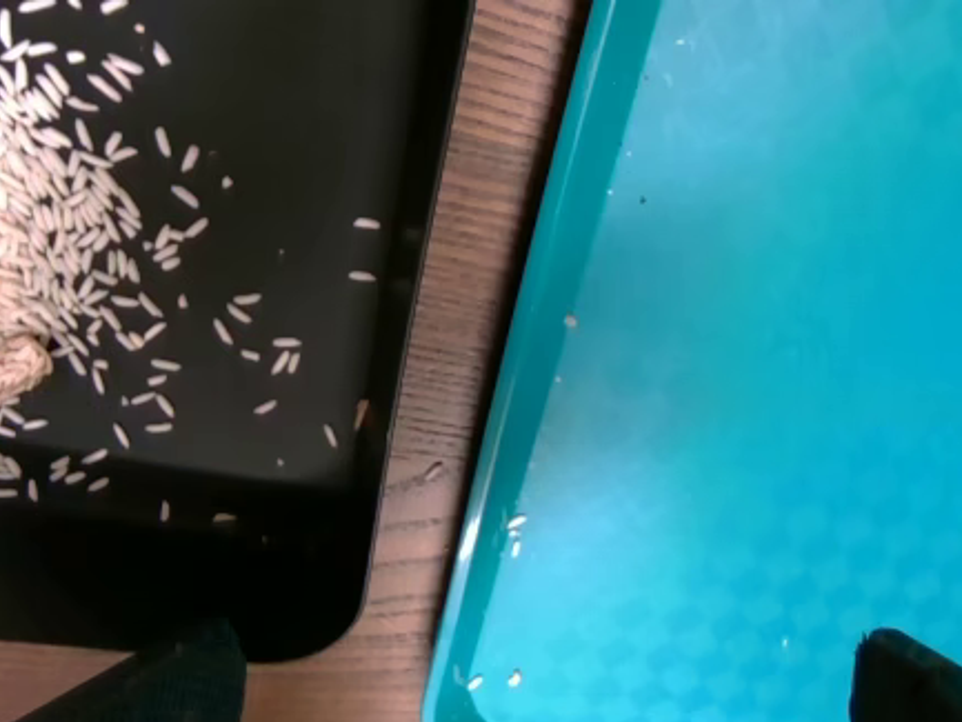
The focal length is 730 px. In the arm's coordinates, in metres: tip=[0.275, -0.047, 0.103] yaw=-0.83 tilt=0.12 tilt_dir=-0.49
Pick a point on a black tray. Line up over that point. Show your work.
Black tray: pixel (305, 87)
Spot straight below the gripper: (504, 379)
Gap right in the image ~ -0.043 m
Gap up in the image ~ 0.068 m
Image right, in the arm's axes = (cos(yaw), sin(yaw)) = (cos(-0.83), sin(-0.83)) = (0.675, -0.738)
Image up, in the arm's axes = (-sin(yaw), cos(yaw)) = (0.738, 0.675)
Move = gap right * image right + gap up * image up = -0.043 * (0.675, -0.738) + 0.068 * (0.738, 0.675) = (0.021, 0.078) m
Goal = tip + move = (0.275, -0.047) + (0.021, 0.078) = (0.296, 0.031) m
Length of the move = sqrt(0.021**2 + 0.078**2) = 0.081 m
Already lined up (within 0.02 m)? 0.081 >= 0.02, so no
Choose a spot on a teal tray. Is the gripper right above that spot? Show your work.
Teal tray: pixel (876, 396)
Spot straight below the gripper: (504, 379)
Gap right in the image ~ 0.109 m
Gap up in the image ~ -0.014 m
Image right, in the arm's axes = (cos(yaw), sin(yaw)) = (cos(-0.83), sin(-0.83)) = (0.675, -0.738)
Image up, in the arm's axes = (-sin(yaw), cos(yaw)) = (0.738, 0.675)
Move = gap right * image right + gap up * image up = 0.109 * (0.675, -0.738) + (-0.014) * (0.738, 0.675) = (0.063, -0.090) m
Goal = tip + move = (0.275, -0.047) + (0.063, -0.090) = (0.338, -0.137) m
Length of the move = sqrt(0.063**2 + (-0.090)**2) = 0.110 m
Lined up (within 0.02 m)? 0.110 >= 0.02, so no
